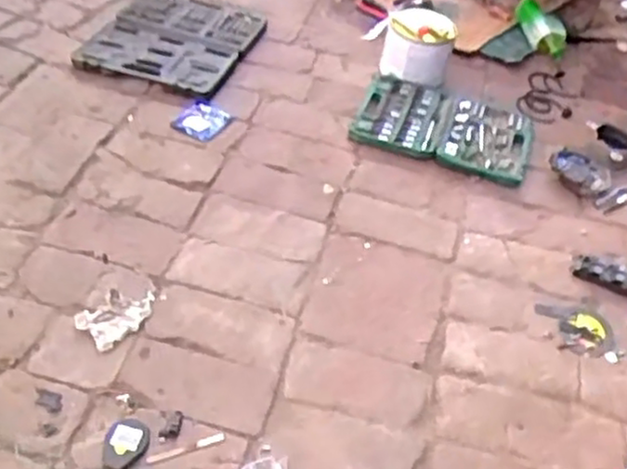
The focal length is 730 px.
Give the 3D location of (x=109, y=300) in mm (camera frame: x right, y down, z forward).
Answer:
(-336, 109, 1215)

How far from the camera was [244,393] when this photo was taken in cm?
111.5

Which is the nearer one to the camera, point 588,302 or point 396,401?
point 396,401

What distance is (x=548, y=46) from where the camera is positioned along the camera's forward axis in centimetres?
189.4

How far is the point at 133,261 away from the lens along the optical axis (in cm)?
129.4

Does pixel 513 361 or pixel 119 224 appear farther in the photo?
pixel 119 224

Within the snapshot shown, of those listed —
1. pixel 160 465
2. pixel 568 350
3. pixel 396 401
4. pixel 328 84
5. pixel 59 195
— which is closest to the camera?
pixel 160 465

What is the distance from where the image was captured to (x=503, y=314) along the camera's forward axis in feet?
4.18

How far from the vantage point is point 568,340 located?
1.26 m

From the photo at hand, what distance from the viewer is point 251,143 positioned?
1.54m

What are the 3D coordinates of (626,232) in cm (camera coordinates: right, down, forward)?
(63.0, -0.4, 144.7)

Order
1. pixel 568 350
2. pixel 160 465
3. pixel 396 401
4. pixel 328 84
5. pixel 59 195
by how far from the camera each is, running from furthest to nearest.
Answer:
pixel 328 84, pixel 59 195, pixel 568 350, pixel 396 401, pixel 160 465

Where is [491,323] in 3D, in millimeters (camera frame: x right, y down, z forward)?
(310, 155, 1261)

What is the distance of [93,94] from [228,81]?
299 millimetres

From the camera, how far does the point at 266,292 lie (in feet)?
4.14

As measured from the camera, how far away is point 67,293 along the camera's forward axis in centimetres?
123.1

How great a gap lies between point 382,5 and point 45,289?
1265mm

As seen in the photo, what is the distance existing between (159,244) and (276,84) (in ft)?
1.80

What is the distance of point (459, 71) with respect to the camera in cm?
172.7

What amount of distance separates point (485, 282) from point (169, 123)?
2.426 ft

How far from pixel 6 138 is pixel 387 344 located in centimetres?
88.8

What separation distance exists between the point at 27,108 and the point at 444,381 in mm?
1064

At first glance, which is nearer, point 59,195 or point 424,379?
point 424,379
